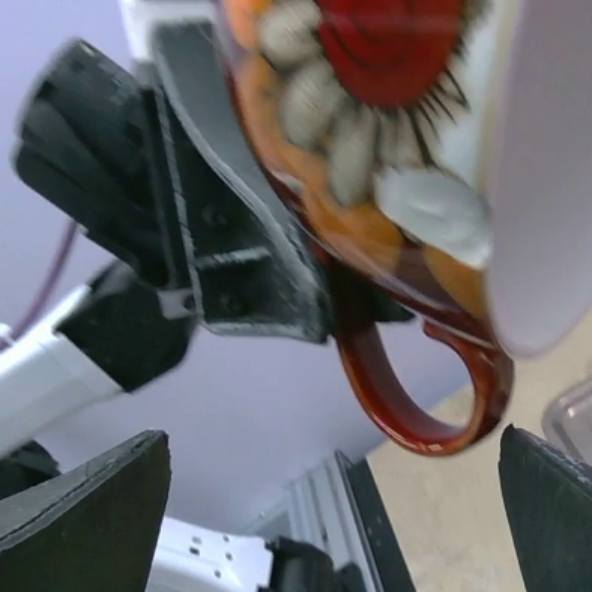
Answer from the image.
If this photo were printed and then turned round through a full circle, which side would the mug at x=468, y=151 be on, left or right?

Right

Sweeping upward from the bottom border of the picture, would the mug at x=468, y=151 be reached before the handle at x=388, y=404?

No

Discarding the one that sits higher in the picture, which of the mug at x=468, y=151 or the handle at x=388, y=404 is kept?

The handle

